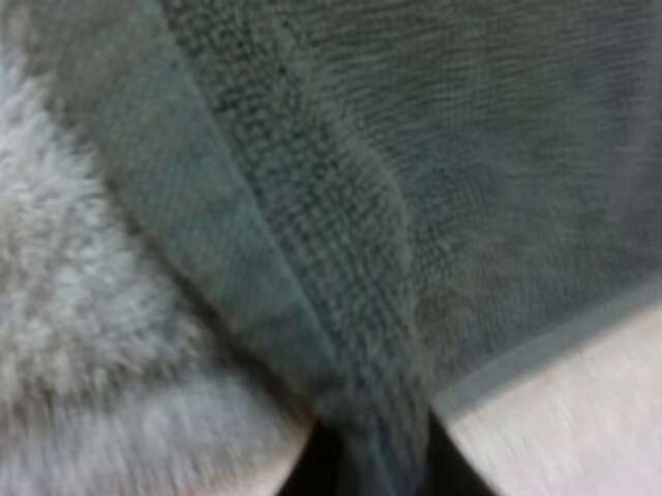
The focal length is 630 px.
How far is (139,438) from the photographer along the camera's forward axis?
0.11 m

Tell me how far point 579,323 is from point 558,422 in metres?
0.05

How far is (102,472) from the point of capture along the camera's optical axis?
0.11 m

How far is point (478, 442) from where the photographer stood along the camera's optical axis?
0.15m

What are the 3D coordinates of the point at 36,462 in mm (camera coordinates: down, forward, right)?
(33, 103, -50)

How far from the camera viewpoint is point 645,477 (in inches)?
9.38

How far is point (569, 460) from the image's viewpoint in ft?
0.66

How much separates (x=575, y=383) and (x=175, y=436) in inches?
4.75

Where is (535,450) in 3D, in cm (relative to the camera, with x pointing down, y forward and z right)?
(5.6, 18.6, 5.6)

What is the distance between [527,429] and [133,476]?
4.38 inches

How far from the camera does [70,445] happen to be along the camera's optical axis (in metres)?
0.11

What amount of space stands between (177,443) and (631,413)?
16.2 cm

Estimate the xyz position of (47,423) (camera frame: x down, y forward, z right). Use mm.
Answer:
(27, 103, -48)

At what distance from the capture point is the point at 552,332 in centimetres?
14.4

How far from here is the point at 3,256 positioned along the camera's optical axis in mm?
95

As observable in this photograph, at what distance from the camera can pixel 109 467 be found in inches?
4.37
